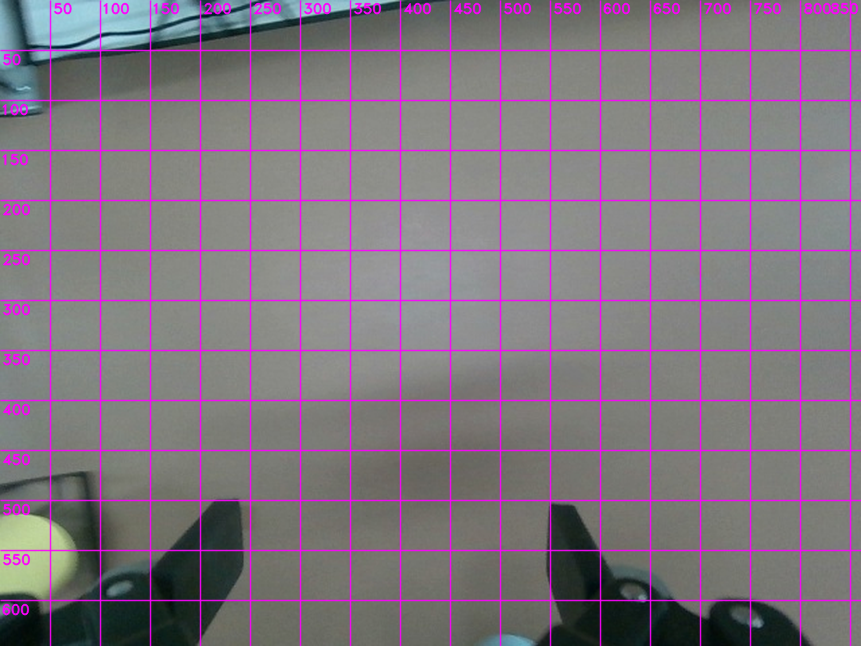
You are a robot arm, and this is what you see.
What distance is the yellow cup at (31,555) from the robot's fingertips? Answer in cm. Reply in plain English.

Something like 40.2 cm.

